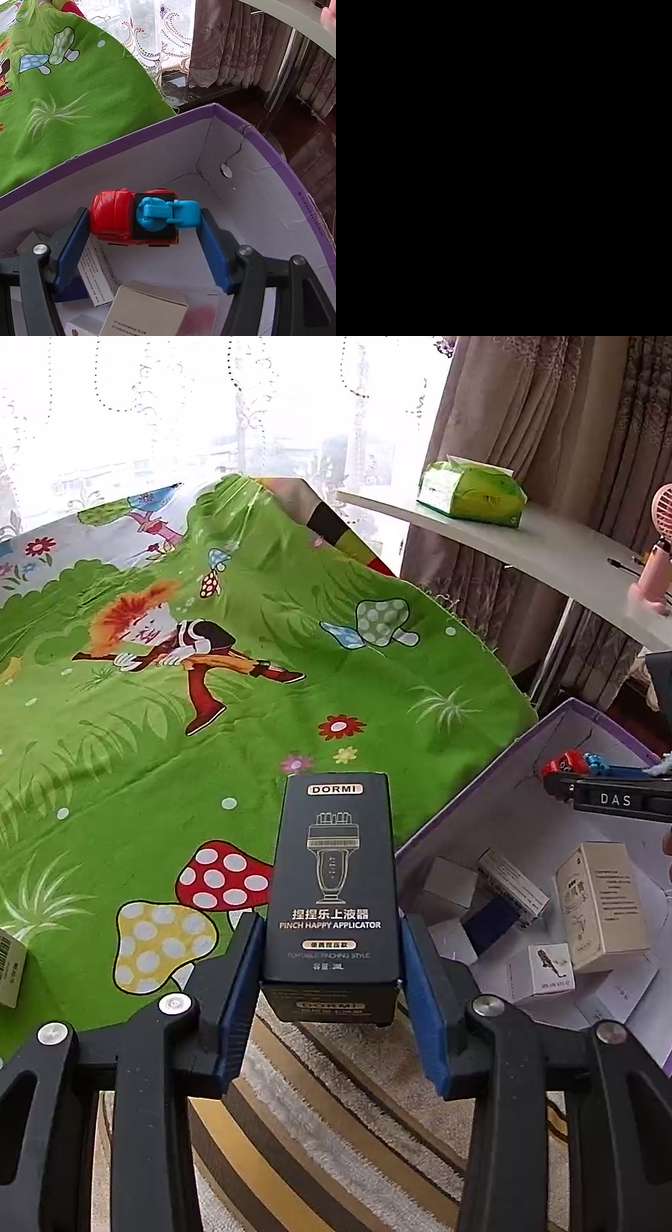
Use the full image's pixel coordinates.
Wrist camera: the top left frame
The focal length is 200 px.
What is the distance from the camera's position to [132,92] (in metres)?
0.17

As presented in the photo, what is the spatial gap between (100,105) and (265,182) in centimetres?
15.8

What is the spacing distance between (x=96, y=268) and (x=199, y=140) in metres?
0.16

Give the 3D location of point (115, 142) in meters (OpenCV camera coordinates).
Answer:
(-0.038, -0.018, 0.137)

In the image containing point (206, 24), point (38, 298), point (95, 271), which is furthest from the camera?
point (206, 24)

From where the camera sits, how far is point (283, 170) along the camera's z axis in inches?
5.16

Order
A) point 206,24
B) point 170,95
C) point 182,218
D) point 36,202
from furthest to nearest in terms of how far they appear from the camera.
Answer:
point 170,95, point 206,24, point 36,202, point 182,218

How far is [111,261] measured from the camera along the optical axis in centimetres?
19.6

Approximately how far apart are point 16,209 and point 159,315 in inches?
5.41

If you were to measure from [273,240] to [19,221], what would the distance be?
0.24 m

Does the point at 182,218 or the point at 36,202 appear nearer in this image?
the point at 182,218

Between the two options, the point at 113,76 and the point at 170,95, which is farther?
the point at 170,95

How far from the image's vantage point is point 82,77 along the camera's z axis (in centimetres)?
17.5

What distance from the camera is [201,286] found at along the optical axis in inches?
7.37

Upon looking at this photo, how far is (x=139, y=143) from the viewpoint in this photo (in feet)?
0.47

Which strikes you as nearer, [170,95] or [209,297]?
[209,297]

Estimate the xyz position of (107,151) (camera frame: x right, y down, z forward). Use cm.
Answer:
(-4.3, -1.1, 13.7)

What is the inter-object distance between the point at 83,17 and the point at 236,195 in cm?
26.8

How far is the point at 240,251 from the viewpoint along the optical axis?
78mm

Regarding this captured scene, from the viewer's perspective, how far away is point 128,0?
452 mm

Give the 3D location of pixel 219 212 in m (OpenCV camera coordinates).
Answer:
(0.062, 0.053, 0.226)

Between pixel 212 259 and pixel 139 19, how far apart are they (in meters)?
0.72

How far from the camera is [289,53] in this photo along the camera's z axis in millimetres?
384
